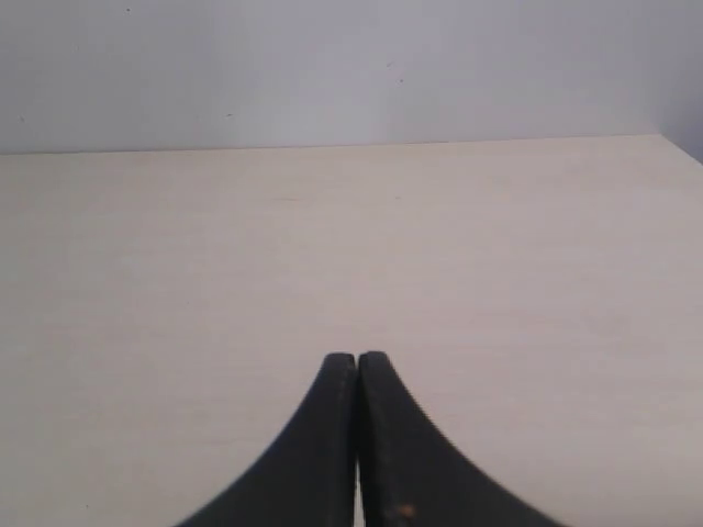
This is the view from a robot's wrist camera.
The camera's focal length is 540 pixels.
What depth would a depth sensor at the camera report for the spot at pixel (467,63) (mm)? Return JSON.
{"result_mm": 629}
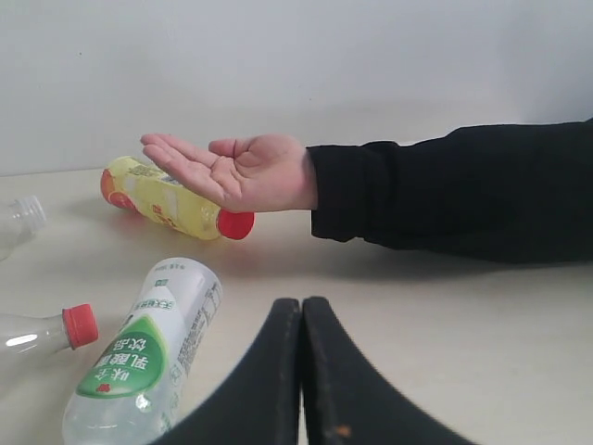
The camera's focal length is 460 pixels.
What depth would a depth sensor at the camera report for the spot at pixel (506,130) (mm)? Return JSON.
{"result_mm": 373}
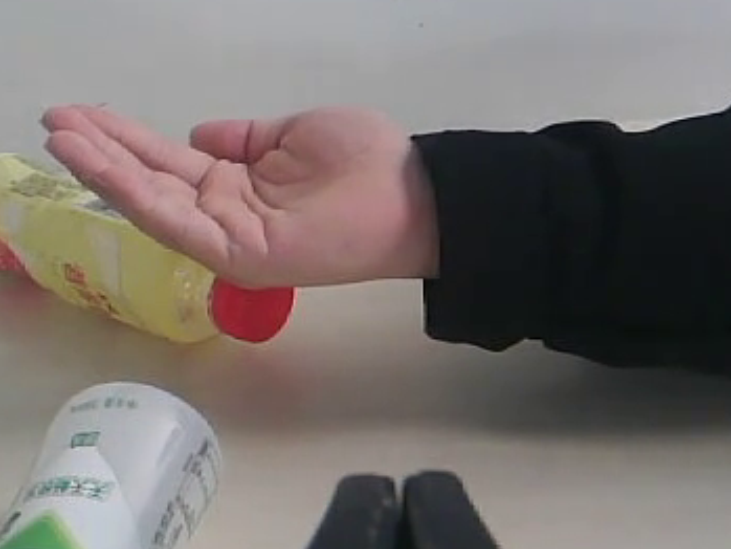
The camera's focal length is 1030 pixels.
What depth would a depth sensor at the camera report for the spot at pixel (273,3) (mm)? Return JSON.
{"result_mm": 638}
